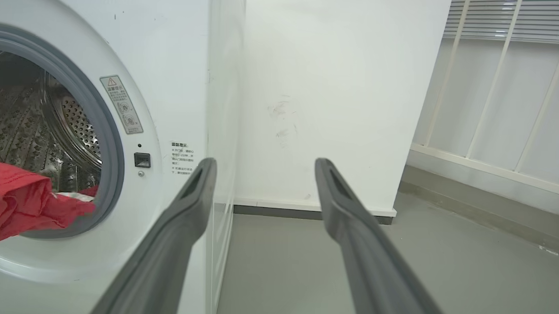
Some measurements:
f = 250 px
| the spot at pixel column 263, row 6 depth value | 84.2 centimeters |
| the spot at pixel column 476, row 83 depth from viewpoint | 136.8 centimeters |
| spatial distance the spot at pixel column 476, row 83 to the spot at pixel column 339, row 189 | 168.6 centimeters |
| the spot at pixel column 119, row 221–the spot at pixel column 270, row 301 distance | 50.2 centimeters |
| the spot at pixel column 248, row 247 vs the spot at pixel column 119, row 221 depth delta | 51.4 centimeters |
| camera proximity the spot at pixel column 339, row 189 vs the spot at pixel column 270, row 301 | the spot at pixel column 339, row 189 |
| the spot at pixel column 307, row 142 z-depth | 101.6 centimeters |
